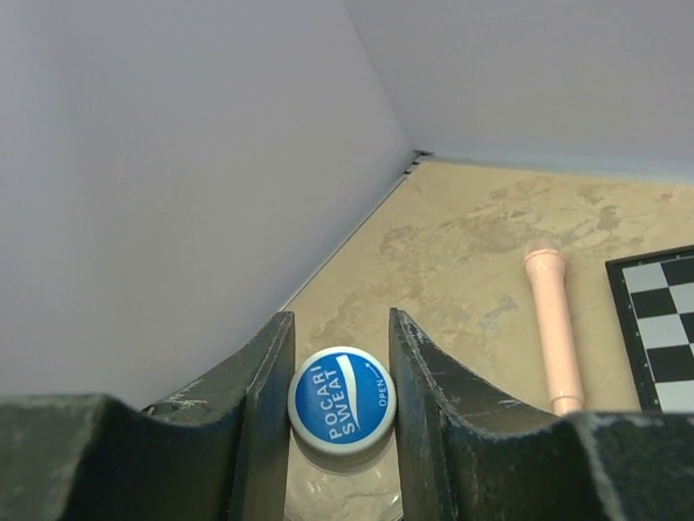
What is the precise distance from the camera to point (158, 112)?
664 millimetres

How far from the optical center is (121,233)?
0.669m

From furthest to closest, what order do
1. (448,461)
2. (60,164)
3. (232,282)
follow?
(232,282) > (60,164) > (448,461)

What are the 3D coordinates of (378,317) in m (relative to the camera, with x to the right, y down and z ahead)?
(0.046, 0.084, 0.674)

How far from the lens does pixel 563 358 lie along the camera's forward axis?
0.461m

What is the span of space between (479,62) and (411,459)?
721 mm

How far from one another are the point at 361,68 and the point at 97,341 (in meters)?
0.647

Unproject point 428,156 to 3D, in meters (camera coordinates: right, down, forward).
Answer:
(0.166, -0.211, 0.938)

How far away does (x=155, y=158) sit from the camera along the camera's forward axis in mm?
675

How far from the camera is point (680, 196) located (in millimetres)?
561

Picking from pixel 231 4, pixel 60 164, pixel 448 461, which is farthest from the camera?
pixel 231 4

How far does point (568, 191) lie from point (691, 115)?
16.6cm

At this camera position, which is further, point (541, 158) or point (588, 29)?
point (541, 158)

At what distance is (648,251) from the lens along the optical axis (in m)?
0.530

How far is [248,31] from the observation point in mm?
717

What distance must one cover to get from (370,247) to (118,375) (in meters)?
0.455

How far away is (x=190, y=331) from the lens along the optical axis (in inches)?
30.28

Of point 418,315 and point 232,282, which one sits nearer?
point 418,315

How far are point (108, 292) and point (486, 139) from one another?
66.4 centimetres

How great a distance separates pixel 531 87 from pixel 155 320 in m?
0.674

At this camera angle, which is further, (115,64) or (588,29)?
(115,64)

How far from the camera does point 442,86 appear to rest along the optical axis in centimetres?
78.5

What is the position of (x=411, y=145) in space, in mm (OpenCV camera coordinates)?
(135, -241, 971)
